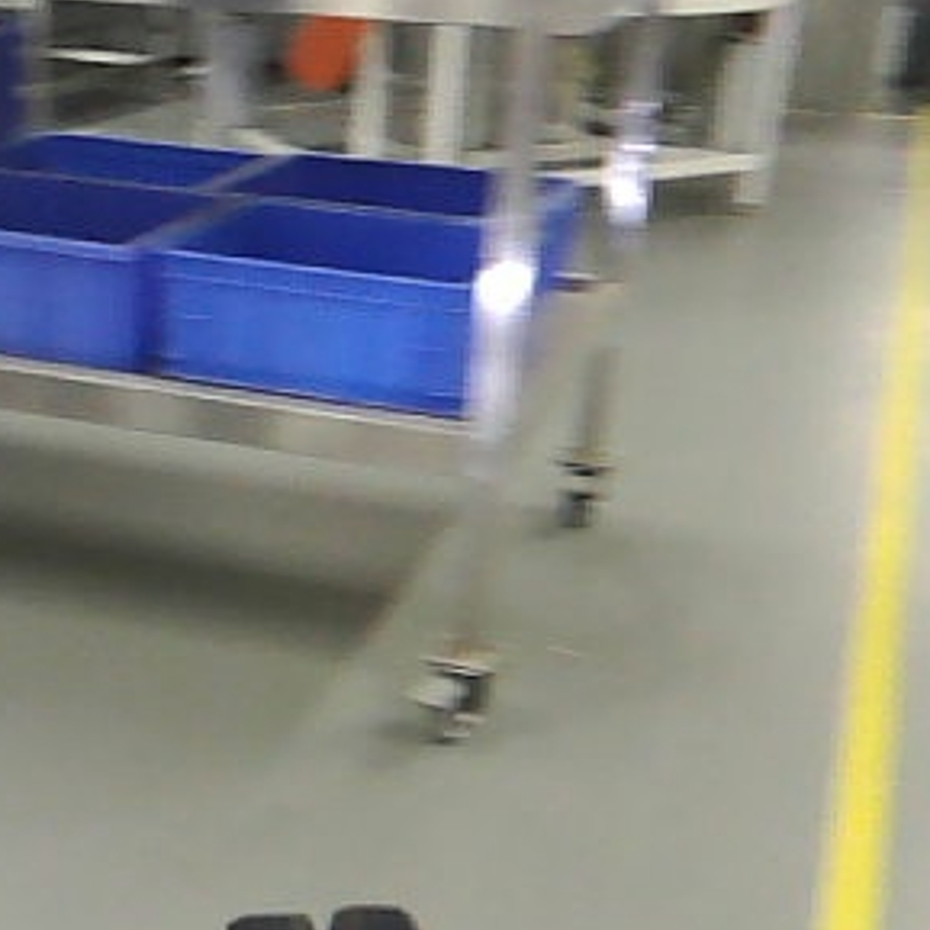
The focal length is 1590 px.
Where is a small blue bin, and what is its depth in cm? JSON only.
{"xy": [104, 159], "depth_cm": 258.1}
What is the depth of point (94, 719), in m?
2.036
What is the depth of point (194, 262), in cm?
197.8
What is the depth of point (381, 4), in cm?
167.0
